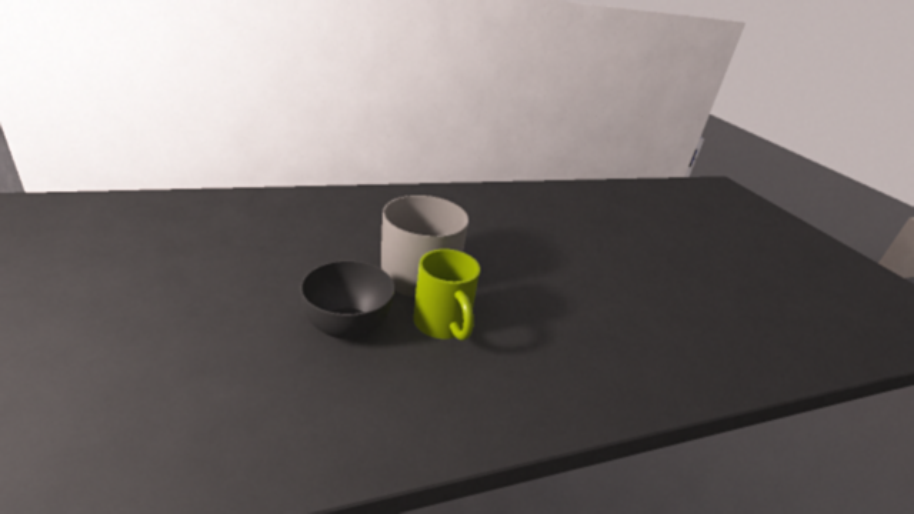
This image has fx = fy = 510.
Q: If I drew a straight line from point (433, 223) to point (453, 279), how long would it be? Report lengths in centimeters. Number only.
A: 11
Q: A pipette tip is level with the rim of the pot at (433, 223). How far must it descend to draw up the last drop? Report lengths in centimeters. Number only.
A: 9
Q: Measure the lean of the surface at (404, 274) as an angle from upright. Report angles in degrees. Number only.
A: 3
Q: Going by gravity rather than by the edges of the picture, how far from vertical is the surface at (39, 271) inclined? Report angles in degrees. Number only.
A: 90
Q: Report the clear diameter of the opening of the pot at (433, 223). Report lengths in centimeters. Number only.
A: 10
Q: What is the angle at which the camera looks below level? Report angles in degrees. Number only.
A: 32
